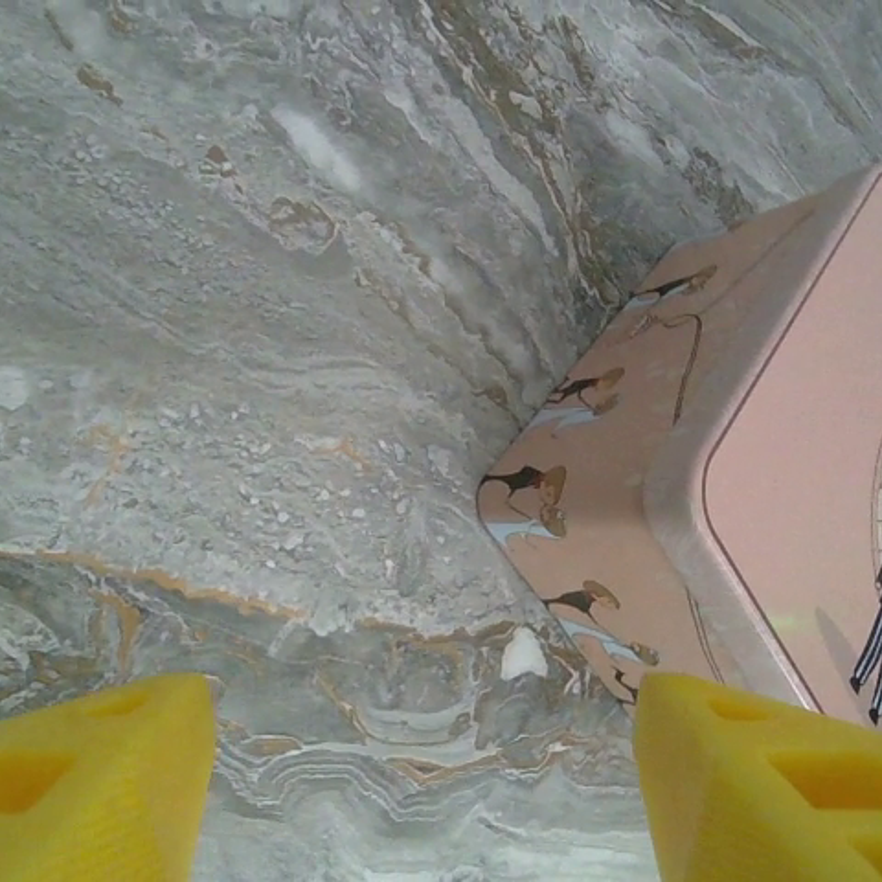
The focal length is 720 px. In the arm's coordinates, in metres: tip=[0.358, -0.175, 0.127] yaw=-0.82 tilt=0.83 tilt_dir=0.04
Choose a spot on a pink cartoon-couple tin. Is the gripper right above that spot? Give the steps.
Pink cartoon-couple tin: pixel (791, 460)
Where the gripper would land: (171, 633)
Error right in the picture ≈ 0.141 m
Error up in the picture ≈ 0.045 m
Picture right, in the arm's axes = (cos(yaw), sin(yaw)) = (cos(-0.82), sin(-0.82)) = (0.682, -0.731)
Picture up, in the arm's axes = (-sin(yaw), cos(yaw)) = (0.731, 0.682)
Move = error right · picture right + error up · picture up = 0.141 · (0.682, -0.731) + 0.045 · (0.731, 0.682) = (0.129, -0.072) m
Goal = tip + move = (0.358, -0.175) + (0.129, -0.072) = (0.487, -0.247) m
Distance to move = √(0.129² + (-0.072)²) = 0.148 m
Lined up (within 0.02 m)? 0.148 ≥ 0.02, so no
